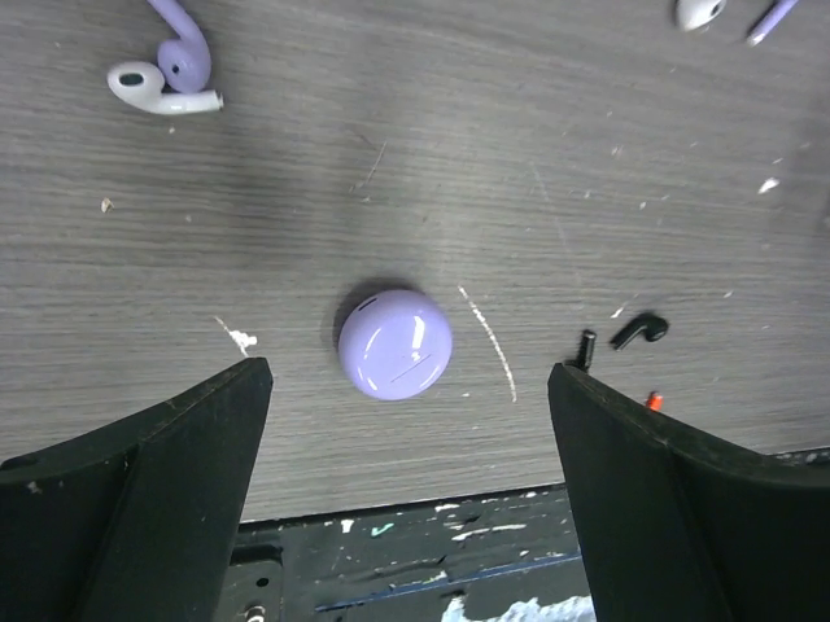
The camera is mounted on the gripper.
does the gripper need to shift left to line up with the white earbud at 151,91
Yes or no? Yes
How far apart are the fingertips and the purple earbud at 182,57? About 11.8 centimeters
Give me the range from the camera to the round purple charging case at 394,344. About 20.8 centimeters
Work out how far left or right the round purple charging case is from the claw. Left by 0.6 centimeters
How far ahead, along the approach direction, is the white earbud at 151,91 from the gripper fingers? About 7.1 centimeters
